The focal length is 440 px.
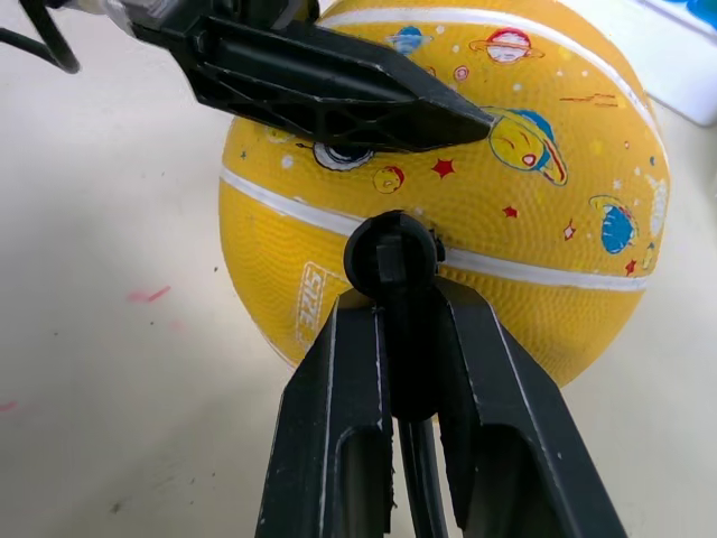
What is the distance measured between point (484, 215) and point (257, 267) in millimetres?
65

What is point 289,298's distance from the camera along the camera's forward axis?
0.121 meters

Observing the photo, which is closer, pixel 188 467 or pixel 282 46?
pixel 282 46

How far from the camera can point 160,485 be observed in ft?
0.668

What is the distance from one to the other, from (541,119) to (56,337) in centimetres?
25.3

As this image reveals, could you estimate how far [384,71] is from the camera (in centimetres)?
9.6

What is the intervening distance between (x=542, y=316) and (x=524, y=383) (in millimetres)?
46

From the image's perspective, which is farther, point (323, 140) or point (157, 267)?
point (157, 267)

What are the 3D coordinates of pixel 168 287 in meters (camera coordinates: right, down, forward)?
(-0.107, 0.013, 0.246)

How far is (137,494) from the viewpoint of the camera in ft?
0.661

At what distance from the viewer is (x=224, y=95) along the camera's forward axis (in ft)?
0.366

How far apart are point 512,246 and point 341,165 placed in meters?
0.045

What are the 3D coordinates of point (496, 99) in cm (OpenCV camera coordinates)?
(3.3, -4.0, 10.5)

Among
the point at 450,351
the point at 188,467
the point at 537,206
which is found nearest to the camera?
the point at 450,351

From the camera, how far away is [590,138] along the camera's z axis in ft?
0.349

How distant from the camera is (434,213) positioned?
10.2 centimetres

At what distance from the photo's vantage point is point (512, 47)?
0.110 m

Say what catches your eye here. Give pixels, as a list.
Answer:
- needle [392,252]
